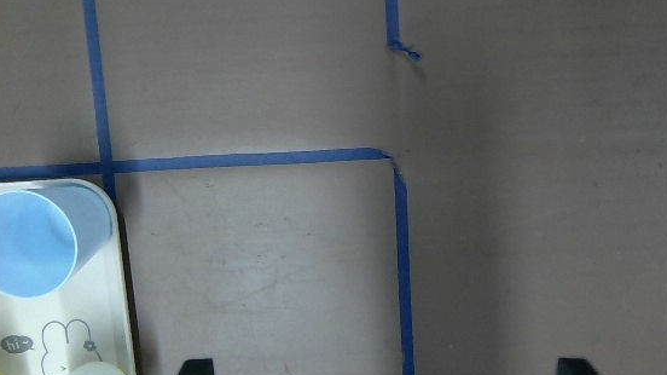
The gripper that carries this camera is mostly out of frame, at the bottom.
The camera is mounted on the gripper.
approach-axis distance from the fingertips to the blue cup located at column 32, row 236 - 27.8cm
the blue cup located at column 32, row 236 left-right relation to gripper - left
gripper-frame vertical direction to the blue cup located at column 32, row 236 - down
